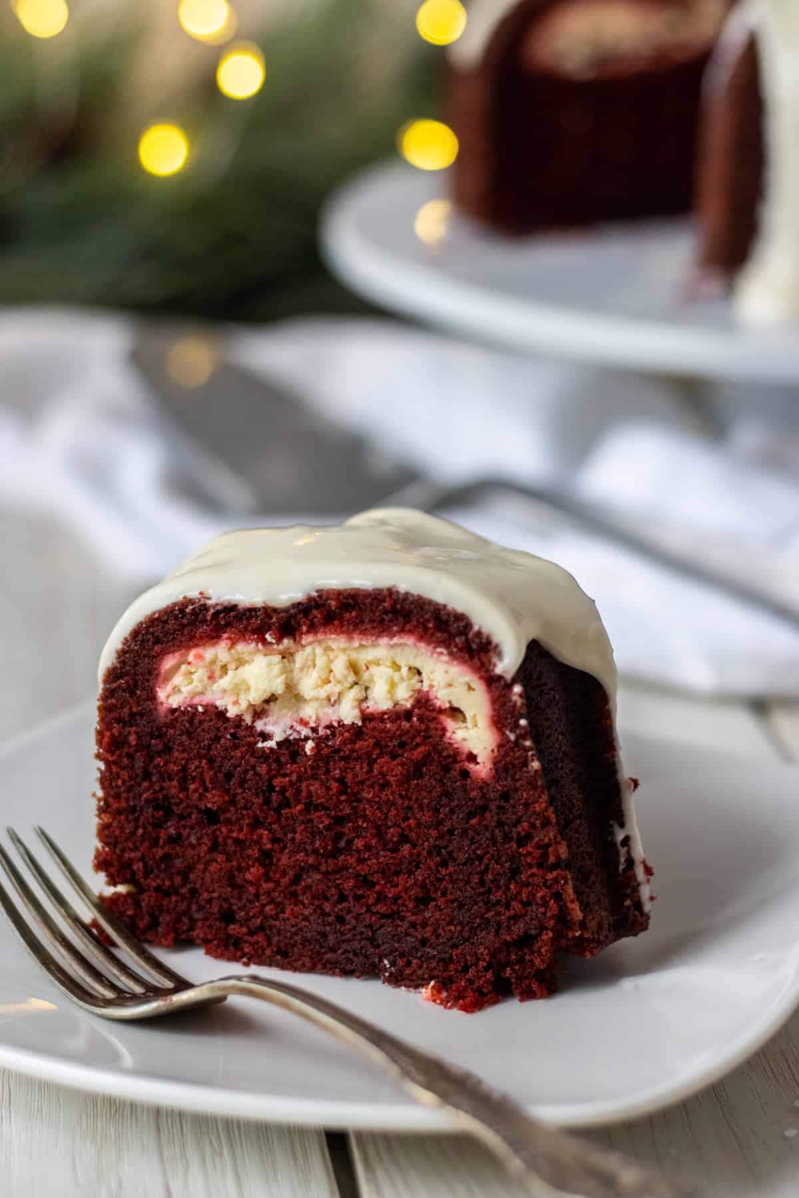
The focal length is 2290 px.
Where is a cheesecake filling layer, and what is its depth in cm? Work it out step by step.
Position in the image: (328, 685)
Edges: (160, 673), (489, 700)
Apparent span = √((489 - 160)² + (700 - 673)²) = 330 px
Physical span ≈ 5.2 cm
Distance = focal length · physical span / apparent span = 2290 · 5.2 / 330 = 36.1 cm
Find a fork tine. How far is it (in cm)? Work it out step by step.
Position in the image: (110, 919)
Edges: (36, 826), (180, 986)
Apparent span = √((180 - 36)² + (986 - 826)²) = 215 px
Physical span ≈ 3.5 cm
Distance = focal length · physical span / apparent span = 2290 · 3.5 / 215 = 37.3 cm
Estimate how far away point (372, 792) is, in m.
0.365
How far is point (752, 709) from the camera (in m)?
0.487
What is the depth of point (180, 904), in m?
0.377
